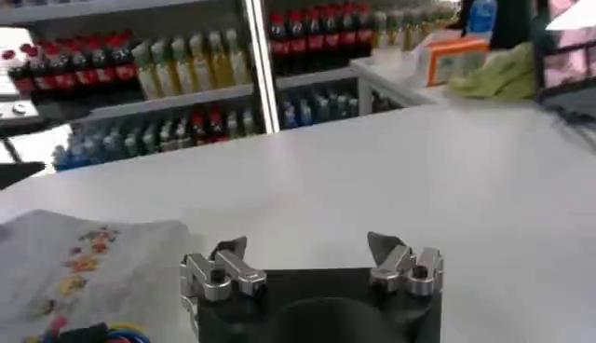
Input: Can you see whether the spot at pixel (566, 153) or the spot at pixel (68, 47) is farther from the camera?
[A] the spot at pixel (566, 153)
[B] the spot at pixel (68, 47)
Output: B
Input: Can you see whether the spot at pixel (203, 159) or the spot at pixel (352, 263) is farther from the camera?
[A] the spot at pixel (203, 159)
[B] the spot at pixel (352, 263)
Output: A
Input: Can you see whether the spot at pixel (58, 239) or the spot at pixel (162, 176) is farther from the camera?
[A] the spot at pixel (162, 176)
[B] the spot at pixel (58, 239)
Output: A
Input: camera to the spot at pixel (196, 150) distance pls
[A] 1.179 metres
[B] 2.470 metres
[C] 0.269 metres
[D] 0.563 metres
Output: D
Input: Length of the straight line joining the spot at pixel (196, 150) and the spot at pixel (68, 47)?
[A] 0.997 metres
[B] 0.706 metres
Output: A
